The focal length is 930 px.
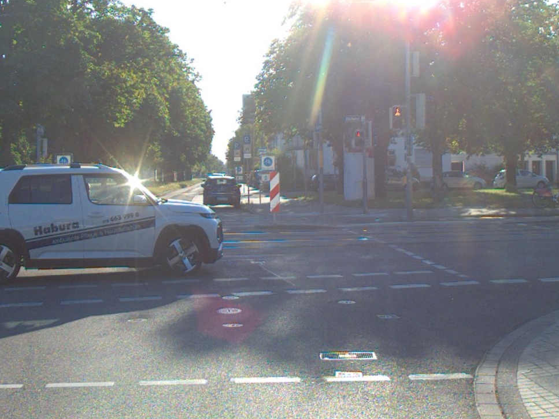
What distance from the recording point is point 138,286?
1259 cm

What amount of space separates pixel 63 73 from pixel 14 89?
220cm

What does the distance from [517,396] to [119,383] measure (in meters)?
2.90

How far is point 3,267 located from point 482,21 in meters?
27.4

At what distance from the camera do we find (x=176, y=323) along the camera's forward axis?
382 inches

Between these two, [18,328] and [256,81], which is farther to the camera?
[256,81]

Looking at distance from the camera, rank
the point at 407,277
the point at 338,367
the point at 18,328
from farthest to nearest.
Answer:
1. the point at 407,277
2. the point at 18,328
3. the point at 338,367

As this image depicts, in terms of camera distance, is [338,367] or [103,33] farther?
[103,33]

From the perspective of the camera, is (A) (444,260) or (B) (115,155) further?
(B) (115,155)

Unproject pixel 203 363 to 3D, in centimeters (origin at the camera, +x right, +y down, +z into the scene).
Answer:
(-64, 122, 781)

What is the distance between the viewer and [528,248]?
1653cm

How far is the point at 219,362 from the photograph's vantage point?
780 cm

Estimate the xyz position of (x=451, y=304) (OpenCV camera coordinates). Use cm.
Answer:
(195, 104, 1069)

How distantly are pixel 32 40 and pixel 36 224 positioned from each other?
25.9 m

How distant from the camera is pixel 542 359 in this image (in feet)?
25.5

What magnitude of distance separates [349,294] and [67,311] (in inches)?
134

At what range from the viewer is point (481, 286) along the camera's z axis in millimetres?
12032

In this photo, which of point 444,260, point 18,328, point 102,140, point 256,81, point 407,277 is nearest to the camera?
point 18,328

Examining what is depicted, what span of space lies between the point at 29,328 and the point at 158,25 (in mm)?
41318

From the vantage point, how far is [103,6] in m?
46.4

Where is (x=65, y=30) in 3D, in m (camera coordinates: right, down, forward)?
(-8.68, -6.93, 37.64)

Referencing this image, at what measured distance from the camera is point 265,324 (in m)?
9.51

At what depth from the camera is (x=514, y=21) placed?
3483 centimetres
